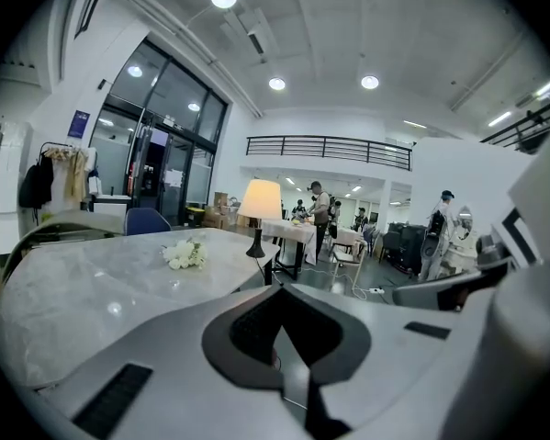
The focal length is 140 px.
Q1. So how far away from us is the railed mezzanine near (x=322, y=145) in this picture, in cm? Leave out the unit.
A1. 426.0

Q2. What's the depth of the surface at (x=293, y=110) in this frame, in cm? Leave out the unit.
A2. 451.8

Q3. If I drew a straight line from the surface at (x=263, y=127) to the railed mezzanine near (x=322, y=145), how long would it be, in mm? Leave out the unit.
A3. 2520

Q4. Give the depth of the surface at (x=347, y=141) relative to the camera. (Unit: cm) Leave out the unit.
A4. 397.5

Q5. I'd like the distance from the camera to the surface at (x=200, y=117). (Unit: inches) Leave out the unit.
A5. 133.1

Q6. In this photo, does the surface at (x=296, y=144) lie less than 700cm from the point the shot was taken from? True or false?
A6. true

